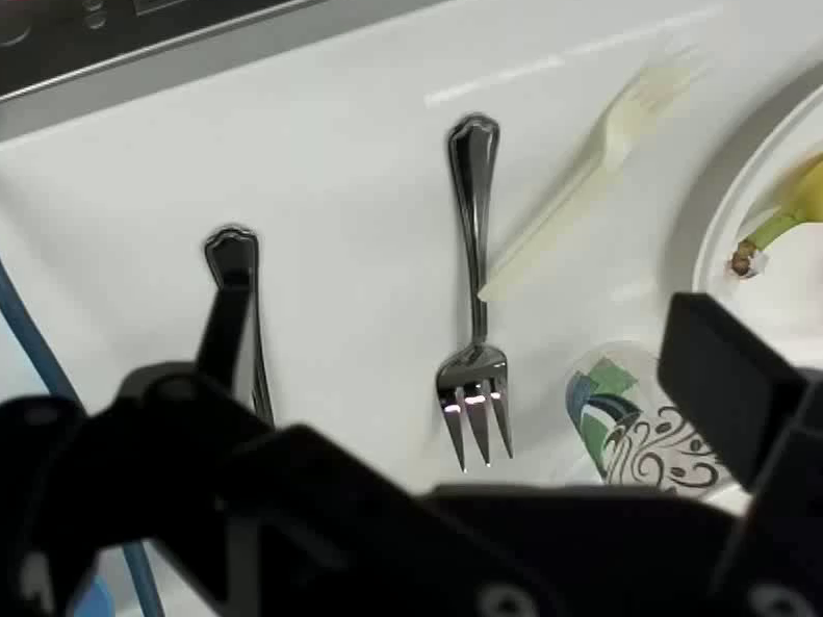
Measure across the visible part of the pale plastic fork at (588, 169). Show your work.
Actual size ≈ 15.2 cm
Edge pixels: (482, 298), (689, 48)
Apparent size = √((689 - 482)² + (298 - 48)²) = 325 px
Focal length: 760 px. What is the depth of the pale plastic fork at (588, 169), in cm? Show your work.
Distance from the camera = focal length × actual size / apparent size = 760 × 15.2 / 325 = 35.5 cm
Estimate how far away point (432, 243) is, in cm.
37.6
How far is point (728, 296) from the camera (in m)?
0.436
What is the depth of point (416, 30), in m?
0.313
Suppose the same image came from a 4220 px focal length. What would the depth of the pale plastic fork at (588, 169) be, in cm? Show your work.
Distance from the camera = focal length × actual size / apparent size = 4220 × 15.2 / 325 = 197.4 cm
